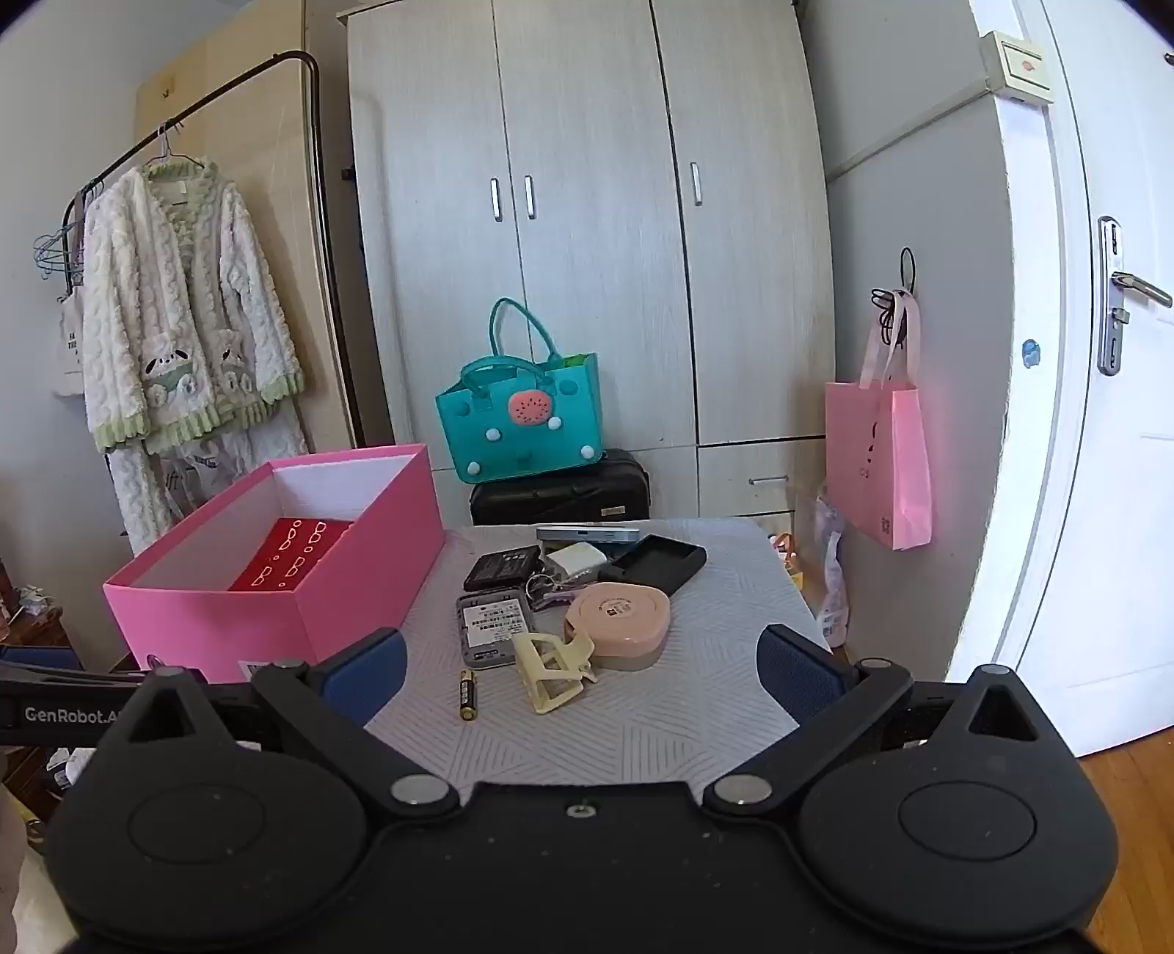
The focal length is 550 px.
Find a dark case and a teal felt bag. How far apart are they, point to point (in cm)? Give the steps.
Dark case: at (609, 488), depth ~ 107.0 cm
Teal felt bag: at (515, 415), depth ~ 102.6 cm
Gap across the image ~ 22.8 cm
Depth gap = 107.0 - 102.6 = 4.4 cm
Straight-line distance = sqrt(gap across the image**2 + depth gap**2) = sqrt(22.8**2 + 4.4**2) = 23.2 cm
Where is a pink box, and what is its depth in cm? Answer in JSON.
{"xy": [173, 604], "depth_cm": 28.6}
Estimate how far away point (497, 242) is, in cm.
108.5
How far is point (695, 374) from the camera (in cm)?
120.5
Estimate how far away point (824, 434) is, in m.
1.26
